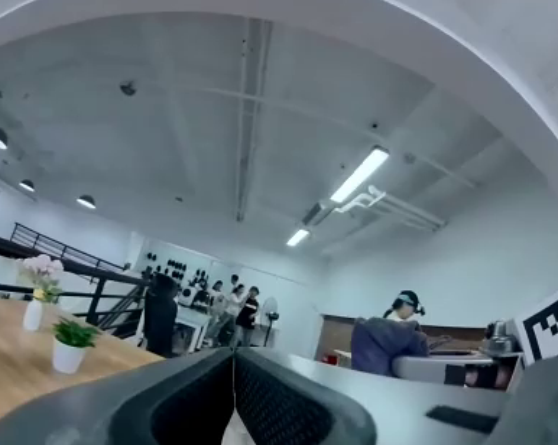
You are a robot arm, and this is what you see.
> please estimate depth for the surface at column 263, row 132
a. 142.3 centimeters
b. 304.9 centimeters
b.
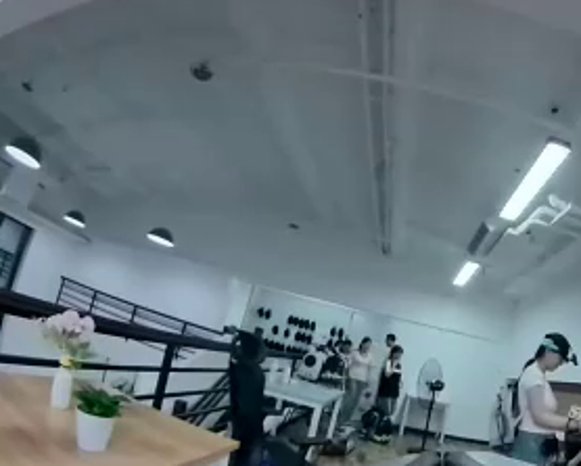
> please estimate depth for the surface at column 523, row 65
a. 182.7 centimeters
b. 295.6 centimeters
a.
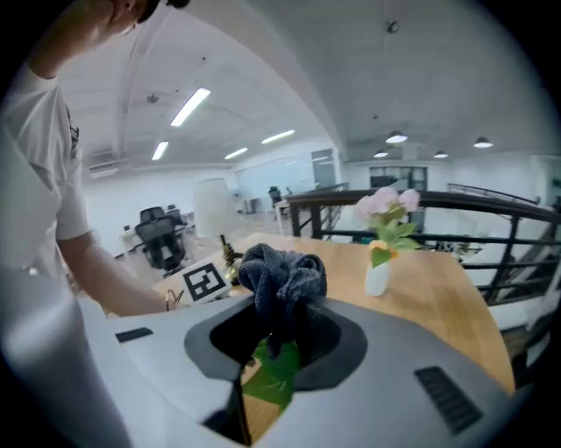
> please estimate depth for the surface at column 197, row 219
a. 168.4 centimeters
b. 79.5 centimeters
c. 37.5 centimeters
c.
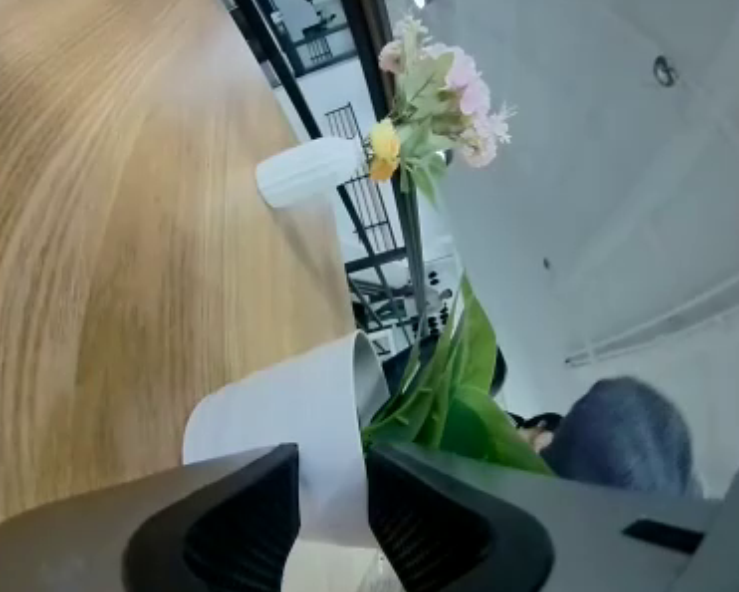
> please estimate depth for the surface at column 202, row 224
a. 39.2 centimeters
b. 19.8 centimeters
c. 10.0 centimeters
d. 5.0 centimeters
b.
